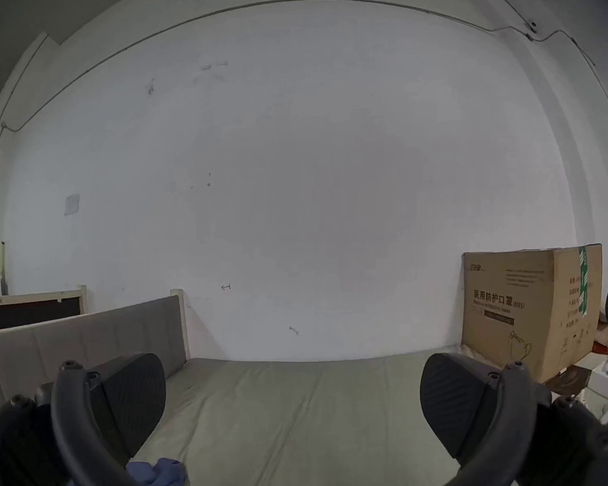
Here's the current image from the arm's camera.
**Give the 3D distance separating the point at (429, 120) and the point at (191, 314).**
1.75 metres

**What distance is there between the point at (330, 132) and the point at (196, 236)?**
0.90 metres

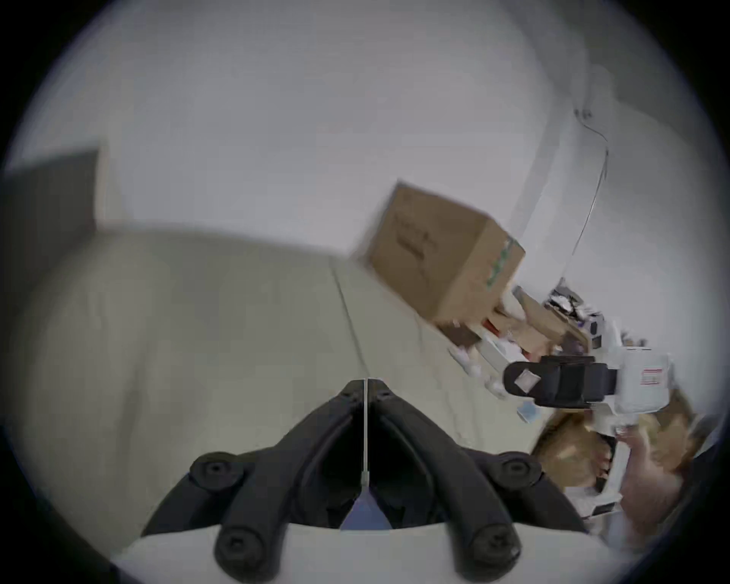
**Give the 3D distance separating the point at (470, 347) and the point at (499, 172).**
1.48 metres

**What distance is there between the point at (438, 119) and the point at (508, 274)?**
0.97 metres

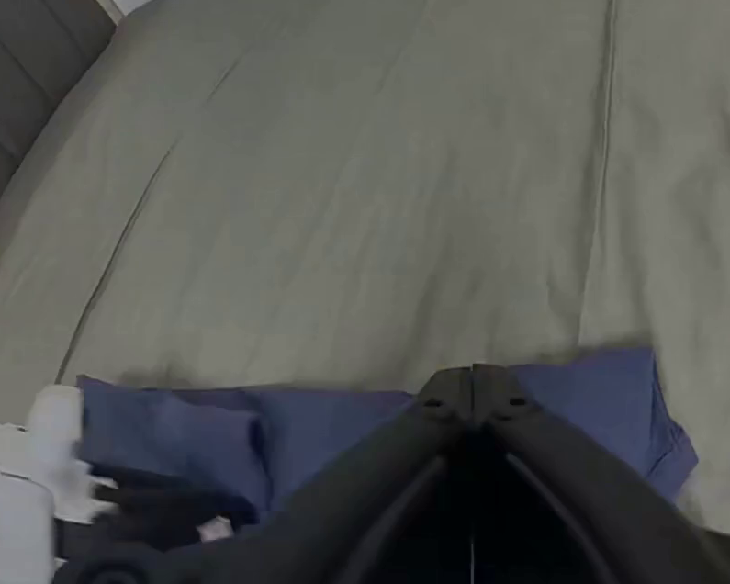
**Give the 3D distance separating the point at (514, 465) and the point at (596, 335).**
0.22 metres

**What distance is there between the point at (186, 31) and the point at (332, 5)?**
0.36 metres

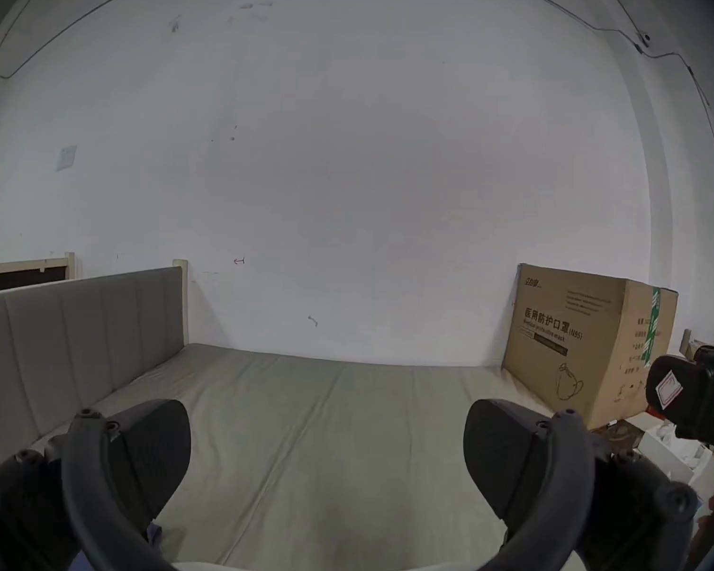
**Give the 3D distance separating the point at (388, 104) and the point at (402, 447).**
1.26 metres

**What distance is there between the point at (438, 303) and the point at (176, 170)?**
1.34 metres

